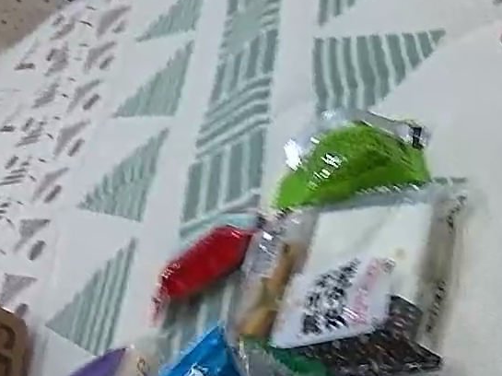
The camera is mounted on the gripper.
**How far is the green snack packet at (348, 158) from me, looking through this camera? (Unit: inches)**
It's about 9.9 inches away.

**What is the longest measurement of the green snack packet at (348, 158)? (Unit: inches)**
I'd guess 2.1 inches.

